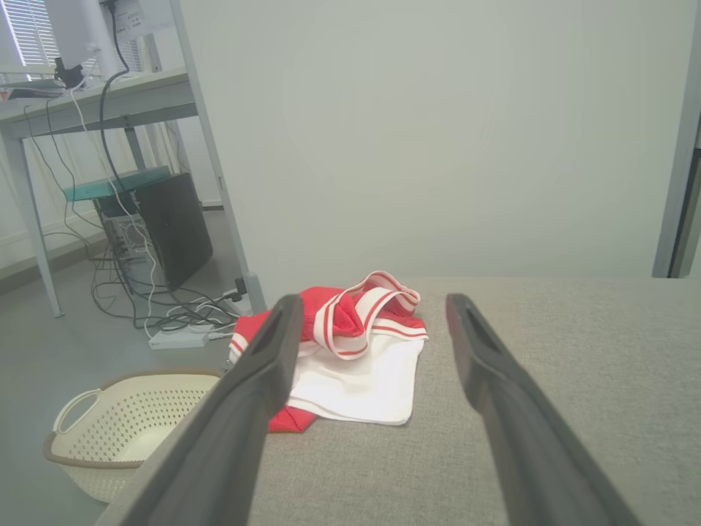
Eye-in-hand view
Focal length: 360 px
<question>Please give distance of the garment at (352,351) from the spot at pixel (5,71). Use mm. No need to be exact. Digits only.</question>
<answer>2740</answer>
<question>Say which is more distant from the camera: the garment at (352,351) or the spot at pixel (463,171).</question>
<answer>spot at pixel (463,171)</answer>
<question>Tell me how far into the scene the spot at pixel (5,71) sits, measured from the camera. Use mm. No need to be exact. Digits only.</question>
<answer>1998</answer>
<question>So is the spot at pixel (155,299) further from the camera than 4000 millimetres, would you say? Reply YES or NO.</question>
<answer>NO.</answer>
<question>If I'm looking through this camera, how far away is the spot at pixel (545,147) (mm)? No need to be exact. Digits only.</question>
<answer>644</answer>
<question>distance camera the spot at pixel (677,281)
Use mm. No need to be exact. Digits only.</question>
<answer>392</answer>
<question>How far off is the spot at pixel (258,424) from whoever took this picture (mm)? No need to be exact. Digits only.</question>
<answer>72</answer>
